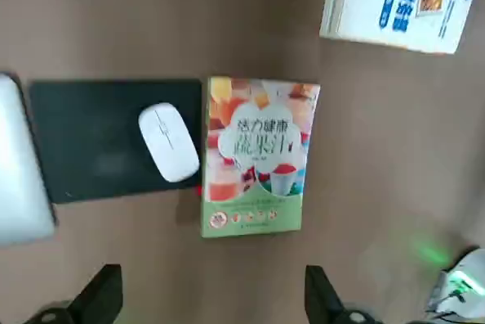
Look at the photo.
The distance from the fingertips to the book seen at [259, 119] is 34.2 centimeters.
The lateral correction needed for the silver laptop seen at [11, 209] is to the left.
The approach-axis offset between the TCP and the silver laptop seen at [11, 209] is 23.6 centimeters.
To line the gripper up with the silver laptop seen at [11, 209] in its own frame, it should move 27.7 centimeters left and 3.4 centimeters down.
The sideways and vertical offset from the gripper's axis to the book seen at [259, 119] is 4.2 centimeters right and 8.0 centimeters up.
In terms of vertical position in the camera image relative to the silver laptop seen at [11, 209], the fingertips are further down.
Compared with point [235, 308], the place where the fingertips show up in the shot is higher.
